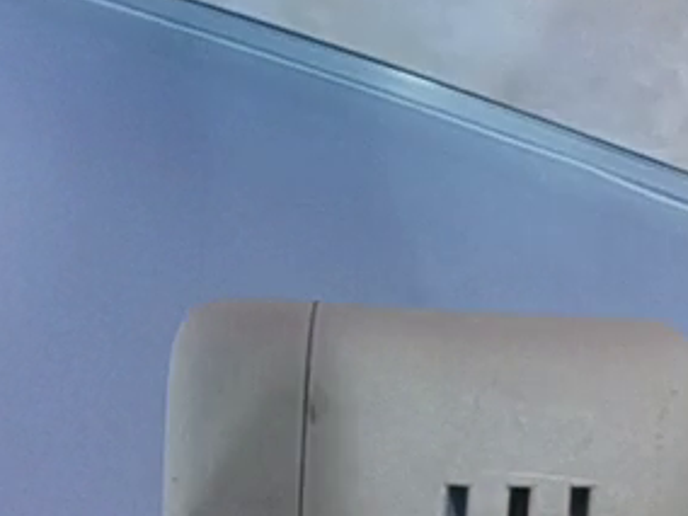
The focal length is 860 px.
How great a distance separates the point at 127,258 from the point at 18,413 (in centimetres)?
5.4

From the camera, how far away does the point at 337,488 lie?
0.274 ft

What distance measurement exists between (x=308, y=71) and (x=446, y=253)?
0.08 metres

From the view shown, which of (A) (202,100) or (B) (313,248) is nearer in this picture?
(B) (313,248)

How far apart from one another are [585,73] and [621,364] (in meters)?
0.13

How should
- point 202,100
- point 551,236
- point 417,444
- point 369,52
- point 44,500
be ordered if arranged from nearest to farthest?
point 417,444, point 44,500, point 369,52, point 551,236, point 202,100

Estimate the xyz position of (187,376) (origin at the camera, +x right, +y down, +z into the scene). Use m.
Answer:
(-0.016, 0.012, 0.087)

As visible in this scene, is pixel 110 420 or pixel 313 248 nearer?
pixel 110 420

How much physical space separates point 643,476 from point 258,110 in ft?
0.68

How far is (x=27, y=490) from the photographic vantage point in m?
0.18

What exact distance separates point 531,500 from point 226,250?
16.2 cm

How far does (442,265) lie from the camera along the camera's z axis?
23.8 centimetres

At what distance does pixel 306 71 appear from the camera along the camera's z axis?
0.28 m

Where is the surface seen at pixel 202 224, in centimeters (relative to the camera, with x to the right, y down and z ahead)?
(-4.0, -0.9, 23.9)

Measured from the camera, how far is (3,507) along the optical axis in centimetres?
18.0

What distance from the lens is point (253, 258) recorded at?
0.766 ft

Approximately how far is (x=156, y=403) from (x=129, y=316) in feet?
0.09

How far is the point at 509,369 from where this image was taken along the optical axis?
0.09 m

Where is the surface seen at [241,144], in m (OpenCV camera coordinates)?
(-0.032, -0.035, 0.260)

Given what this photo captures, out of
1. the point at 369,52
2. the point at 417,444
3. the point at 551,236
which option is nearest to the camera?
the point at 417,444

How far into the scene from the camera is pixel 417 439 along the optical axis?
8.4 cm

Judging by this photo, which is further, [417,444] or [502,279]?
[502,279]

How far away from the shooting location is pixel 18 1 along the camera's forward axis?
0.29 metres
